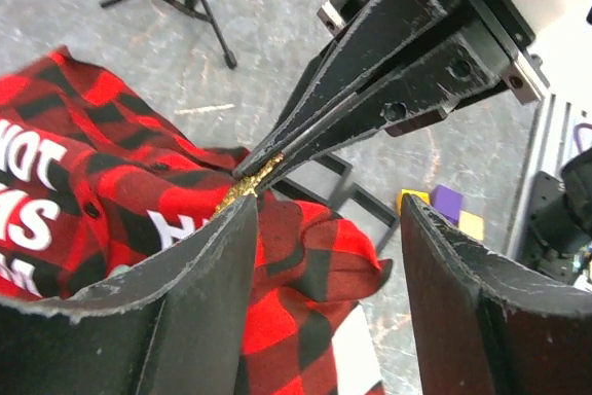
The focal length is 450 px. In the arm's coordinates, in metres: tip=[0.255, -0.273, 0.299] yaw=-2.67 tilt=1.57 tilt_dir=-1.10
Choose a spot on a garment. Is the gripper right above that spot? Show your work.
Garment: pixel (53, 183)
Where the gripper would land: (265, 343)
Error right in the picture: about -0.154 m
Error up in the picture: about 0.095 m
Picture right, in the arm's axes = (cos(yaw), sin(yaw)) = (cos(-2.67), sin(-2.67)) = (-0.891, -0.454)
Picture up, in the arm's axes = (-sin(yaw), cos(yaw)) = (0.454, -0.891)
Move = error right * picture right + error up * picture up = -0.154 * (-0.891, -0.454) + 0.095 * (0.454, -0.891) = (0.180, -0.015) m
New position = tip + move = (0.255, -0.273) + (0.180, -0.015) = (0.435, -0.288) m
Length of the move = sqrt(0.180^2 + (-0.015)^2) = 0.181 m
Lined up (within 0.02 m)? 0.181 >= 0.02, so no
